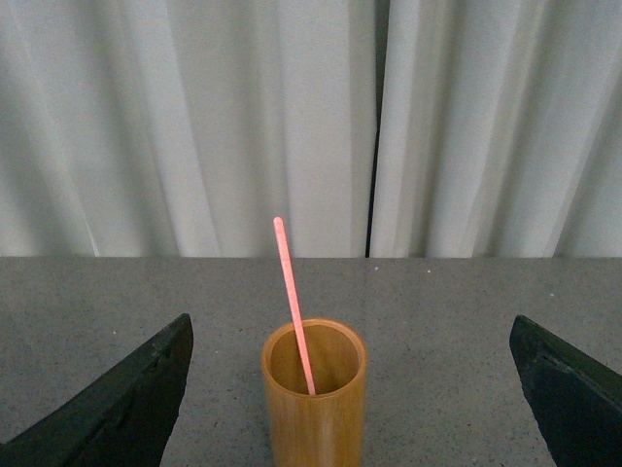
In the plane at right angles to the fingers, the tool must move to align with the cup at 316,430 by 5 mm to the left and 183 mm down.
The forward offset of the cup at 316,430 from the gripper's fingertips along the gripper's pointing direction is 92 mm.
